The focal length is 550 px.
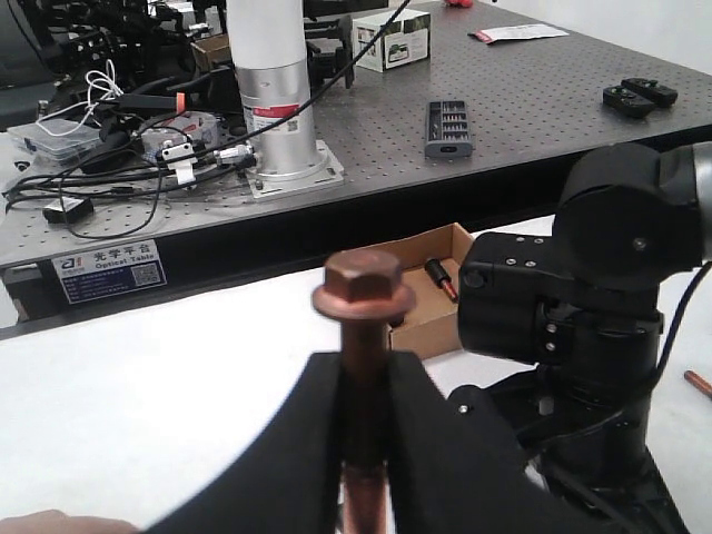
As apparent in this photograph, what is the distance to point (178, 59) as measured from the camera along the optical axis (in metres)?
1.15

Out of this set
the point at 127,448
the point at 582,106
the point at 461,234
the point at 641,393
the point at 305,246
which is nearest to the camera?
the point at 641,393

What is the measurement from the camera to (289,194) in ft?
2.37

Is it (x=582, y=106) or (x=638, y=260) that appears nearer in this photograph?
(x=638, y=260)

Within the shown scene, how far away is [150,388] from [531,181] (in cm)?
56.2

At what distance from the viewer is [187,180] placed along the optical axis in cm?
73.0

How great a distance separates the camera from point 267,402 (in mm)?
506

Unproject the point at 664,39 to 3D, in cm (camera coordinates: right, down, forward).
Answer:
(60.1, -39.9, 108.2)

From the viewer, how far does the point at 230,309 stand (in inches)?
24.47

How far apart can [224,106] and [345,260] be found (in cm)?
84.9

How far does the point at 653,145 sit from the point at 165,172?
70.1 centimetres

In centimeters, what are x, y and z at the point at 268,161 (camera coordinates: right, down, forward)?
(-11.9, -11.1, 74.3)

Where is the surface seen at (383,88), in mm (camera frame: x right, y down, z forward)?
(51, -302, 1070)

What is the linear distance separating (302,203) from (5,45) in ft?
5.49

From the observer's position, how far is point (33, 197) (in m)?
0.76

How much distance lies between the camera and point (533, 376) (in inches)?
13.20

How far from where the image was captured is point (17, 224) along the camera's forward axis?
2.350 ft

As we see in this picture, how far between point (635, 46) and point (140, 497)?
1209 millimetres

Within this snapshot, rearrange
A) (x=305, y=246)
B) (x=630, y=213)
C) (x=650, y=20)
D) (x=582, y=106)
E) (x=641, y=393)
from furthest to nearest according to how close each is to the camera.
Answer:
(x=650, y=20) → (x=582, y=106) → (x=305, y=246) → (x=641, y=393) → (x=630, y=213)

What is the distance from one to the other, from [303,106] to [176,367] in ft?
1.18

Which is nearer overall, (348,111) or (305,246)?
(305,246)

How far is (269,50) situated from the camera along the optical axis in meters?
0.66

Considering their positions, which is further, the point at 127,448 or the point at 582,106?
the point at 582,106
